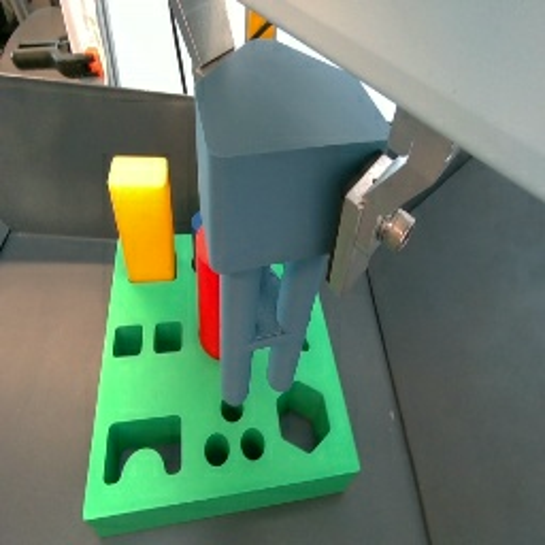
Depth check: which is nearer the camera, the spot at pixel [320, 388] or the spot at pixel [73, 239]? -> the spot at pixel [320, 388]
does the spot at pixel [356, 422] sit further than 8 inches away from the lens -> yes
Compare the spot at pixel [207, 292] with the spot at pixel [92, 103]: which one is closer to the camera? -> the spot at pixel [207, 292]
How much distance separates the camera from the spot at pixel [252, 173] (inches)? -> approximately 4.5 inches
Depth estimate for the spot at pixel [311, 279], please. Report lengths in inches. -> approximately 6.7 inches
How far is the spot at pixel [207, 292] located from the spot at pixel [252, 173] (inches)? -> approximately 6.8 inches
